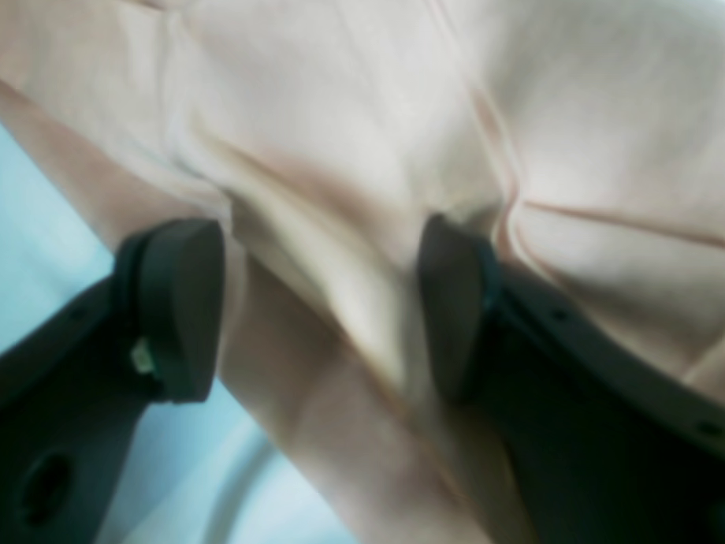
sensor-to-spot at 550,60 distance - 118 mm
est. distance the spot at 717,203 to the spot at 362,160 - 81 mm
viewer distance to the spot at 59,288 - 185 mm
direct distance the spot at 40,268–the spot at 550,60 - 219 mm
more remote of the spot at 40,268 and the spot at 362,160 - The spot at 40,268
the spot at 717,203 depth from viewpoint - 101 mm
